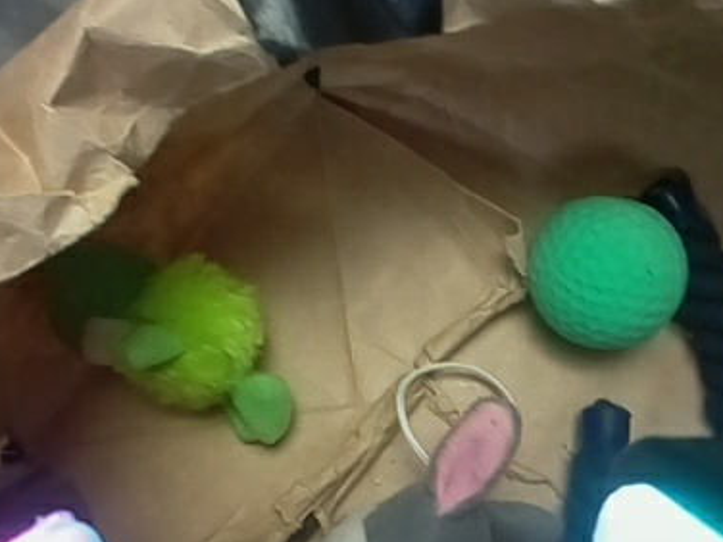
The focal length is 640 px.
Prompt: How far from the camera would you say the point at (591, 181) is in centimeters?
Response: Looking through the camera, the point at (591, 181) is about 19.1 cm away.

Prompt: In this picture, how far from the camera is the point at (147, 344) in centimeters?
Response: The camera is separated from the point at (147, 344) by 15.5 cm.

Prompt: Depth to the point at (387, 385), please. Give it in centimeters.
Response: The point at (387, 385) lies at roughly 18.5 cm from the camera.

Prompt: Report the point-to-point distance between the point at (177, 35) and the point at (387, 385). Give it in centimeters.
Response: From the point at (177, 35) to the point at (387, 385) it is 11.5 cm.

Prompt: Report the depth value at the point at (237, 302). Give it in centimeters.
Response: Relative to the camera, the point at (237, 302) sits at a depth of 16.8 cm.

Prompt: Relative to the camera, is the point at (52, 79) farther off than the point at (347, 231)? Reply YES or NO.
Response: NO.

